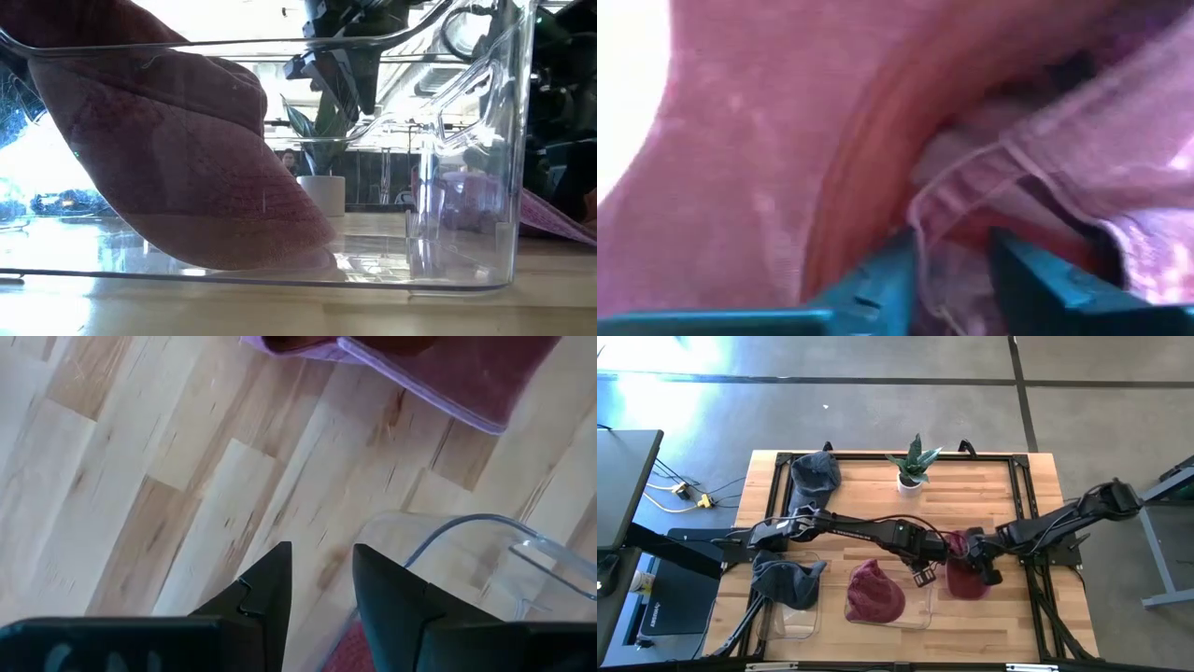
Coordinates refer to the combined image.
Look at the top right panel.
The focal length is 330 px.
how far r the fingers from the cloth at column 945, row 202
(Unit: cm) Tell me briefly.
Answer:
1.3 cm.
